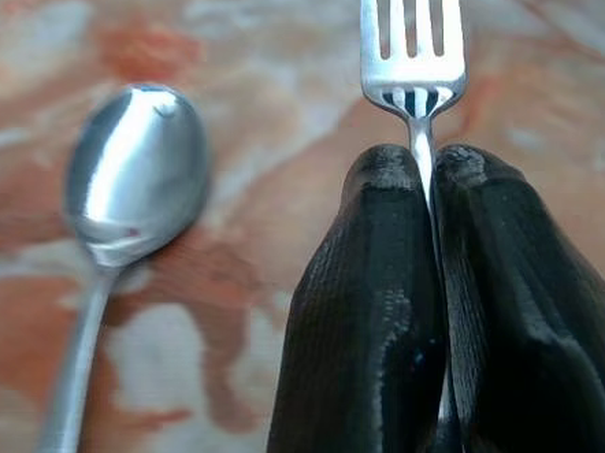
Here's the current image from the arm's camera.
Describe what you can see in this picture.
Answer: Two black gripper fingers are closed around the handle of a shiny fork. A spoon lies to the left on a surface with a marbled pattern of orange, brown and pale grey.
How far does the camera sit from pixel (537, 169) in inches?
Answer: 7.4 in
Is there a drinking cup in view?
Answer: No, there isn't.
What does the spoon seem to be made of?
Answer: It seems to be made of shiny metal, probably stainless steel.
